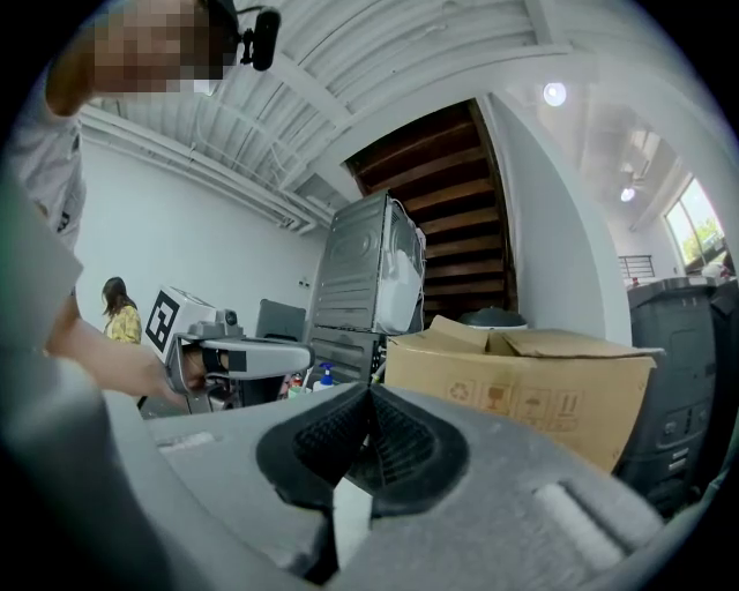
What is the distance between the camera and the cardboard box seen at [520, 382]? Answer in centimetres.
19.9 cm
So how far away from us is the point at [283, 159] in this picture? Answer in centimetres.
162.0 cm
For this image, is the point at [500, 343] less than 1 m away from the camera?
yes
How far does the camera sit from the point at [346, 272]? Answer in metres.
0.964 m
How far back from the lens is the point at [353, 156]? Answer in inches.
63.3 in
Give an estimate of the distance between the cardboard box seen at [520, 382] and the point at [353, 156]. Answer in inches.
86.4 in
